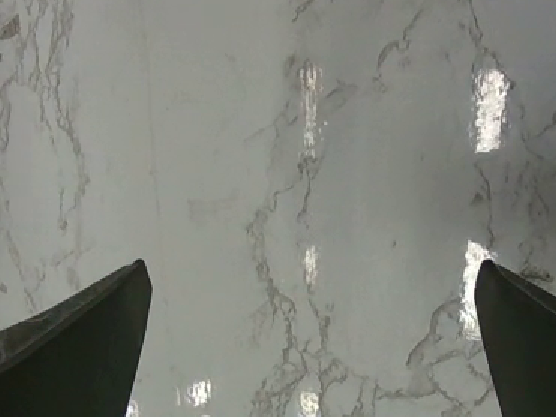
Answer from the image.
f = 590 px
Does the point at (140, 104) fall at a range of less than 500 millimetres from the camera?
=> Yes
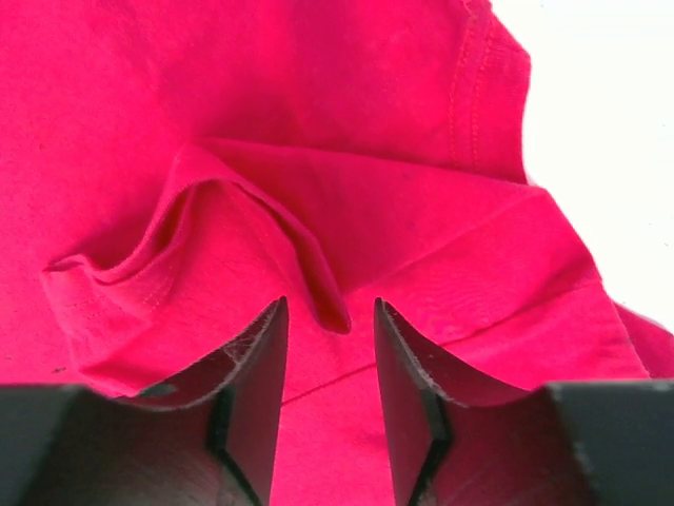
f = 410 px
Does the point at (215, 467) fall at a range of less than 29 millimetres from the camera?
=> No
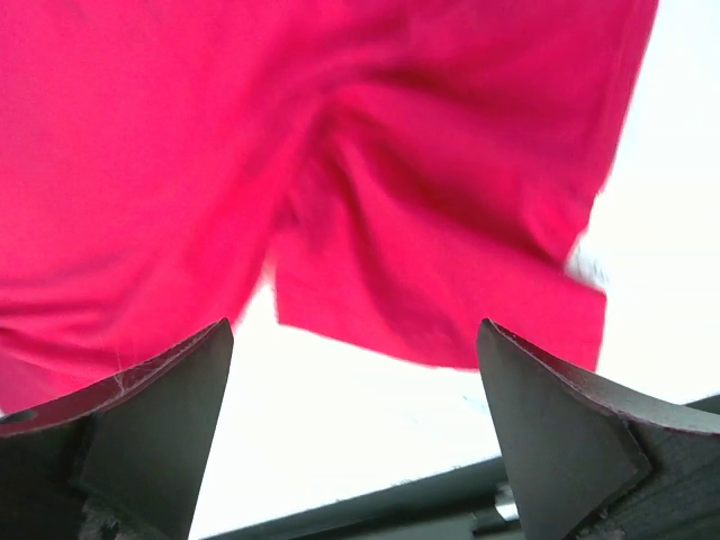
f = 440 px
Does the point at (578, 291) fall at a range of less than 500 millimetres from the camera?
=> Yes
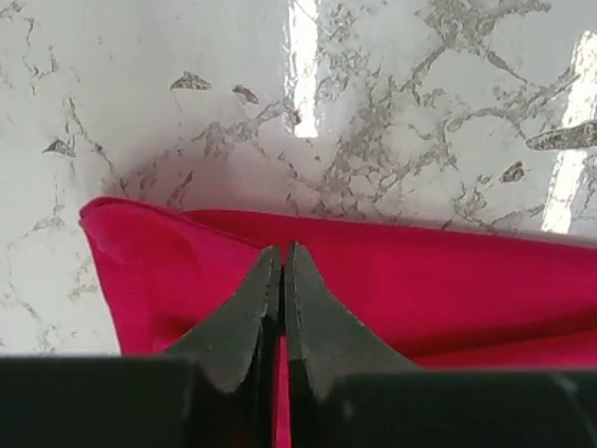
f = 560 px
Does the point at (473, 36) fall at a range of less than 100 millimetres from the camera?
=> No
